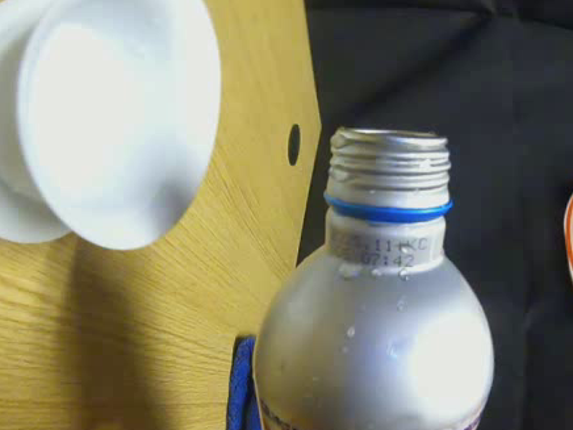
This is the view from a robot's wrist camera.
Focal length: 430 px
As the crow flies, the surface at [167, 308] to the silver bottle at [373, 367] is 0.196 m.
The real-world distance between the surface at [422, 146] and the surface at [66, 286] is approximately 0.161 m.
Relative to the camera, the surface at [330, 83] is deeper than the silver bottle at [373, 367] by 0.650 m.
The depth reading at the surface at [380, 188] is 0.080 m.
